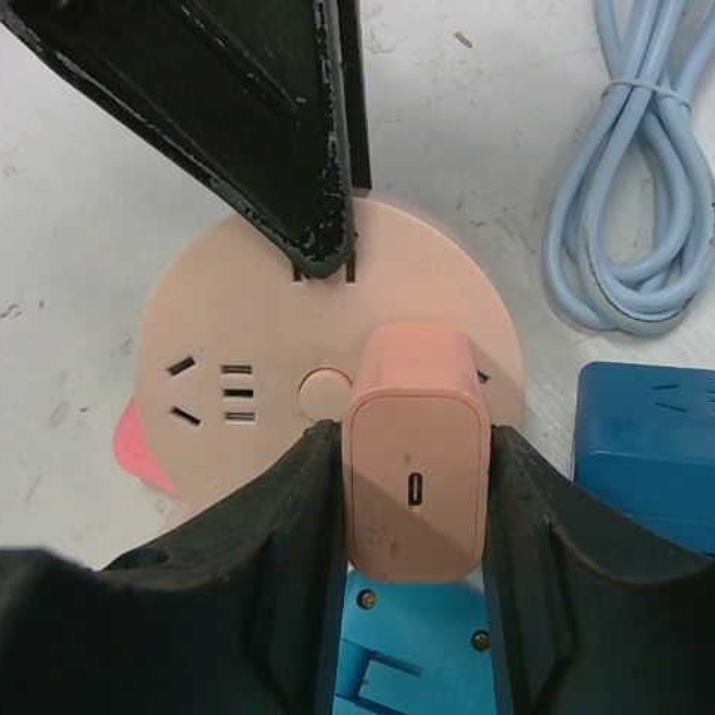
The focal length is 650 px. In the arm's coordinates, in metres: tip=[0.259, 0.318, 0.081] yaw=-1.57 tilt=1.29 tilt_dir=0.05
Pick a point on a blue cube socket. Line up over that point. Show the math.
Blue cube socket: at (709, 453)
Spot straight below the gripper: (414, 435)
Offset right in the picture ≈ 0.064 m
Offset up in the picture ≈ -0.007 m
Picture right, in the arm's axes = (cos(yaw), sin(yaw)) = (cos(-1.57), sin(-1.57)) = (0.001, -1.000)
Picture up, in the arm's axes = (-sin(yaw), cos(yaw)) = (1.000, 0.001)
Move = offset right × picture right + offset up × picture up = 0.064 × (0.001, -1.000) + (-0.007) × (1.000, 0.001) = (-0.007, -0.064) m
New position = tip + move = (0.259, 0.318) + (-0.007, -0.064) = (0.252, 0.254) m
Length of the move = √((-0.007)² + (-0.064)²) = 0.064 m
Lined up before moving (within 0.02 m)? 0.064 ≥ 0.02, so no
